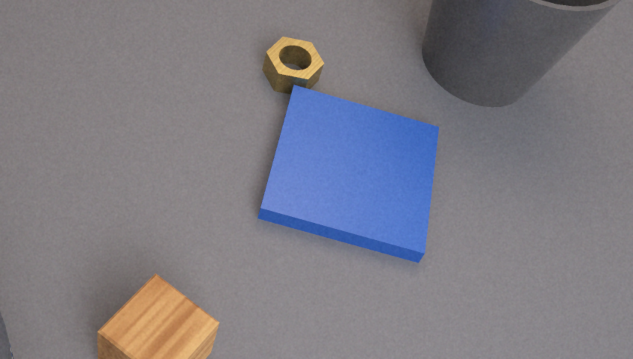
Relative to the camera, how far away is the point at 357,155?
1.234ft

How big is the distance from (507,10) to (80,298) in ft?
0.73

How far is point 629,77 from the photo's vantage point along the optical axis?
465 millimetres

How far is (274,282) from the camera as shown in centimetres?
33.8

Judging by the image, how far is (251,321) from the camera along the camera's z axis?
326 millimetres

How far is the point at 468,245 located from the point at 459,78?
93mm

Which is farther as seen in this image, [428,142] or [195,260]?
[428,142]

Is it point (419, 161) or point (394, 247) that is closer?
point (394, 247)

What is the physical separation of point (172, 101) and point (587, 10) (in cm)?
19.6

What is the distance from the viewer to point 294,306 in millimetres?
334

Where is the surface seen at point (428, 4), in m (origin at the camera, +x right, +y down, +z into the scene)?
(0.065, -0.102, 0.463)

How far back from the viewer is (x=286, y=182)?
358mm

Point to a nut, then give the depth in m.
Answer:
(292,56), 0.408 m

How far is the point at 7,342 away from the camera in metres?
0.21

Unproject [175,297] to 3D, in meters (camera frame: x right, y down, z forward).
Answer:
(-0.052, 0.043, 0.291)

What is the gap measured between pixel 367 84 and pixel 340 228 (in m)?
0.10

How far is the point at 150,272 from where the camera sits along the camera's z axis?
1.077 ft

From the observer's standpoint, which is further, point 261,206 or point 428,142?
point 428,142
